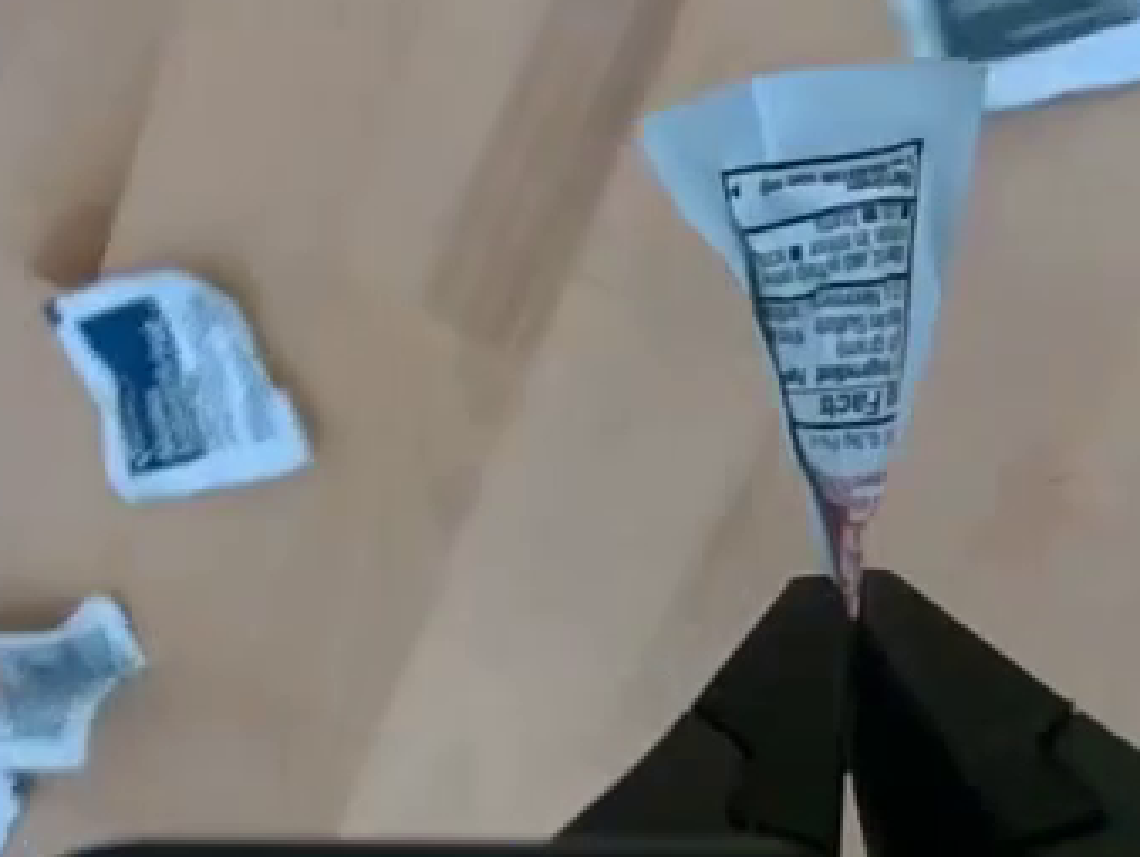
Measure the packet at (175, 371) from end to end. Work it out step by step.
Real size ≈ 4.8 cm
Endpoints: (138, 273), (219, 488)
Size in the image = √((219 - 138)² + (488 - 273)²) = 230 px
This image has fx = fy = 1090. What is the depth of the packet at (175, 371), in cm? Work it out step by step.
Distance = focal length · real size / size in the image = 1090 · 4.8 / 230 = 22.7 cm
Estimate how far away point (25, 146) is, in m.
0.23
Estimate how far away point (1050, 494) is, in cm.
21.0
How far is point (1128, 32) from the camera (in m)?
0.19
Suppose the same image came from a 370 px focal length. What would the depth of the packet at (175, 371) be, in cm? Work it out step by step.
Distance = focal length · real size / size in the image = 370 · 4.8 / 230 = 7.7 cm
